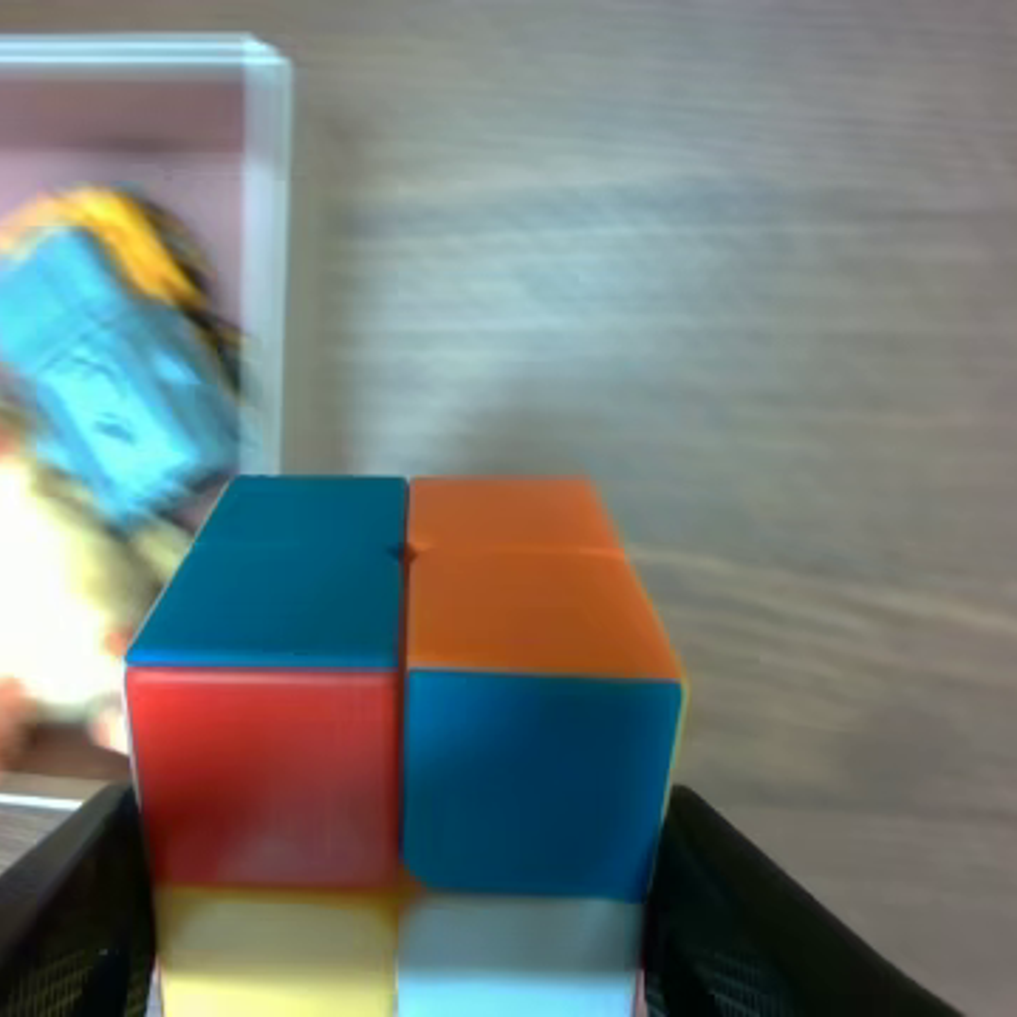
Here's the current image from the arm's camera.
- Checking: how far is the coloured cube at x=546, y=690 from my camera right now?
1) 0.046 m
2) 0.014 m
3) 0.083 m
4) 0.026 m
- 3) 0.083 m
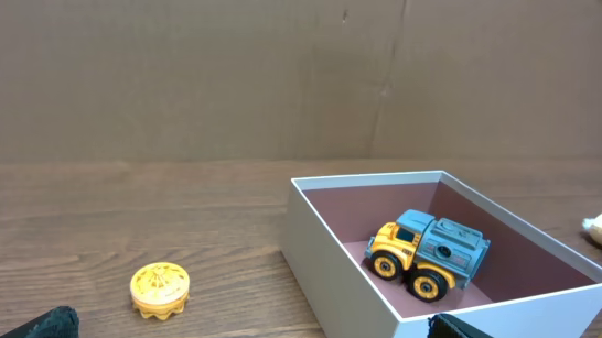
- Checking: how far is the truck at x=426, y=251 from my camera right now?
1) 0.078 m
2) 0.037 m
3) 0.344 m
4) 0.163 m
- 3) 0.344 m
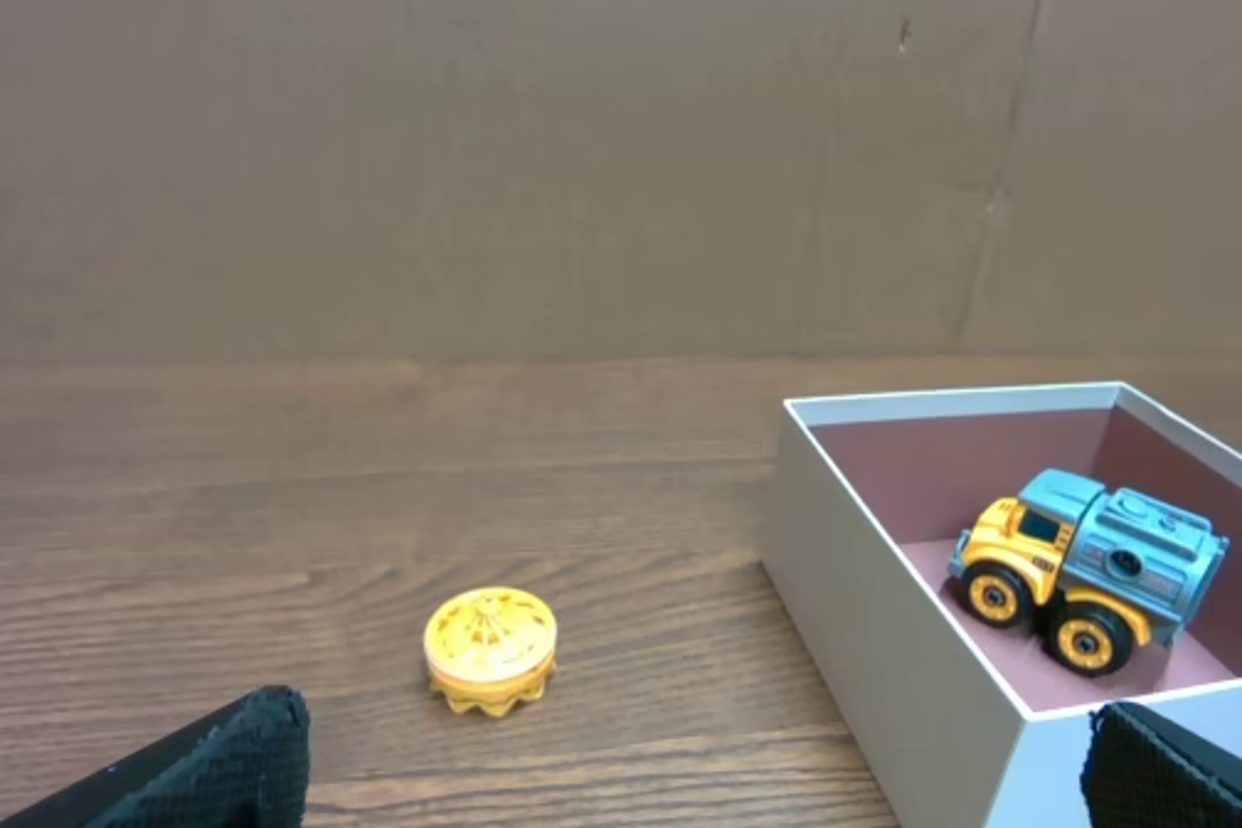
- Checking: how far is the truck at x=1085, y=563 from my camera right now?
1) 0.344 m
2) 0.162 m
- 1) 0.344 m
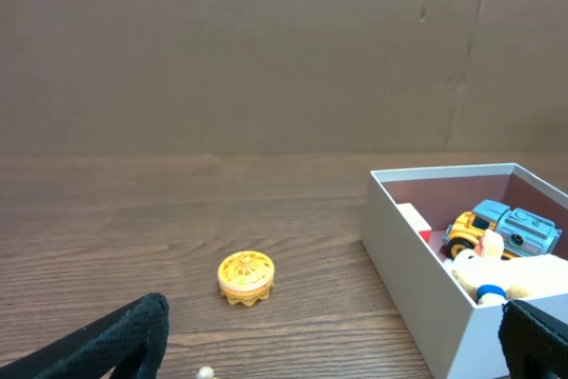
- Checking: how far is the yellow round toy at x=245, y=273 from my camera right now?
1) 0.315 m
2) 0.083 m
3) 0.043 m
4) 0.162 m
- 1) 0.315 m
